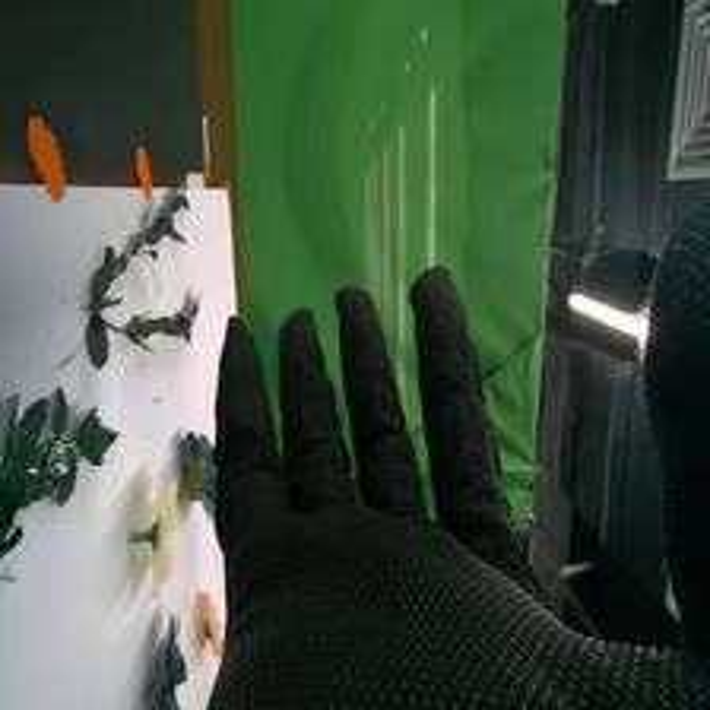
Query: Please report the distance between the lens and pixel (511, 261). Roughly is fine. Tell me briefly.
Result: Somewhere near 1.4 meters.
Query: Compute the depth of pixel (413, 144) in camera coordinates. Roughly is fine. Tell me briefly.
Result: Depth: 1.4 meters.
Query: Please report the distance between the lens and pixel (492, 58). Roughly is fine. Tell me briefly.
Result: Looks like 1.4 meters.
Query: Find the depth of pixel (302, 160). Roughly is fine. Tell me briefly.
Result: That's 1.3 meters.
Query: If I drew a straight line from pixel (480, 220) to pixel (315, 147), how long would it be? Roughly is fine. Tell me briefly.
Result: It comes to 0.7 meters.
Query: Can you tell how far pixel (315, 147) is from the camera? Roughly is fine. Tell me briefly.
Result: It's 1.3 meters away.
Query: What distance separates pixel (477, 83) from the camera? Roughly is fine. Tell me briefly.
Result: 1.4 meters from the camera.
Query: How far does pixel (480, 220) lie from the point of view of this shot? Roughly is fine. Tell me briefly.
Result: Close to 1.4 meters.
